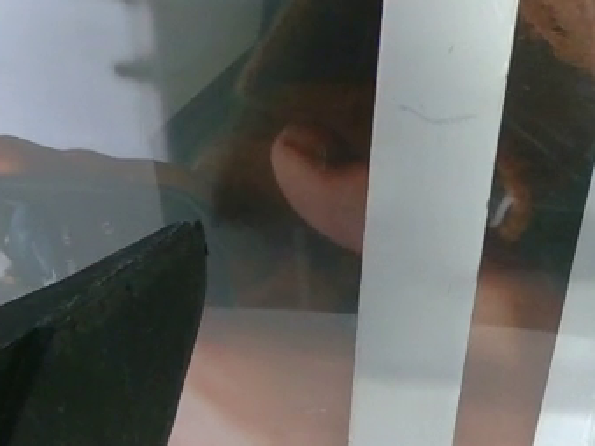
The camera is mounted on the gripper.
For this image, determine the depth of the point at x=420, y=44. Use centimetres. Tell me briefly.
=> 13.8 cm, roughly.
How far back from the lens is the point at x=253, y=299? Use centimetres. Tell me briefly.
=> Looks like 17.6 cm.
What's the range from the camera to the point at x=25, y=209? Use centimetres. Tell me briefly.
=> Around 17.9 cm.
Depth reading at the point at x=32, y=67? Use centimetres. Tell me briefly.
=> Around 16.2 cm.
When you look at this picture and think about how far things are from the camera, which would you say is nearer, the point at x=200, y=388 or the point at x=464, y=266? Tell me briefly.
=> The point at x=464, y=266, it seems.
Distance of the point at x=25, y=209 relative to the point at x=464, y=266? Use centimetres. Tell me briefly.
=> roughly 9.7 cm
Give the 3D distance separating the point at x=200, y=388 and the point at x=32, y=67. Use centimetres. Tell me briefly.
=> Around 8.3 cm.
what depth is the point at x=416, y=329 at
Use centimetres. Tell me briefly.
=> 17.1 cm from the camera.
